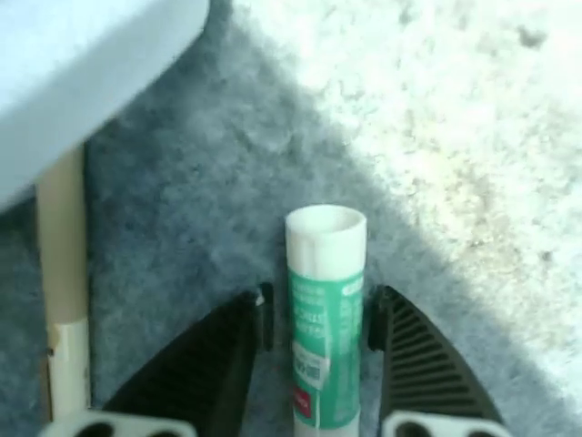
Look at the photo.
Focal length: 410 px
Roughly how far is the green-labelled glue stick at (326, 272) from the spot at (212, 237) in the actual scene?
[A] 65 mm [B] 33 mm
[B] 33 mm
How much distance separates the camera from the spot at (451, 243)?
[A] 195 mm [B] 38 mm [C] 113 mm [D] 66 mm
[C] 113 mm
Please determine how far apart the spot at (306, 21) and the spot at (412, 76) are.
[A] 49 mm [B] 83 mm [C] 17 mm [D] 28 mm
[D] 28 mm
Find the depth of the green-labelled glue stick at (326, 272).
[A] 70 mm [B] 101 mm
[B] 101 mm
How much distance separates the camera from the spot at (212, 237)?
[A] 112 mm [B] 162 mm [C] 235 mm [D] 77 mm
[A] 112 mm
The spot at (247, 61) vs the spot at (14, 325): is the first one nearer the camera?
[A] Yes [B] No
[A] Yes
